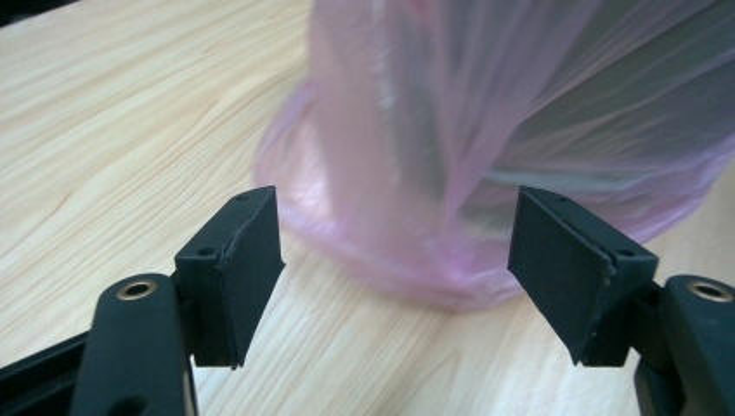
**does the camera sit more than 130 millimeters from the spot at pixel (0, 160)
A: No
B: Yes**
B: Yes

**Is the distance from the camera to the spot at pixel (160, 245) greater than the distance to the spot at pixel (252, 312)?
A: Yes
B: No**
A: Yes

**Estimate how far from the lens the spot at pixel (682, 397) is.
A: 60 millimeters
B: 195 millimeters
C: 108 millimeters**
A: 60 millimeters

**Guess how far the spot at pixel (432, 248) is from the lens.
A: 468 millimeters
B: 193 millimeters
C: 301 millimeters
D: 124 millimeters**
B: 193 millimeters

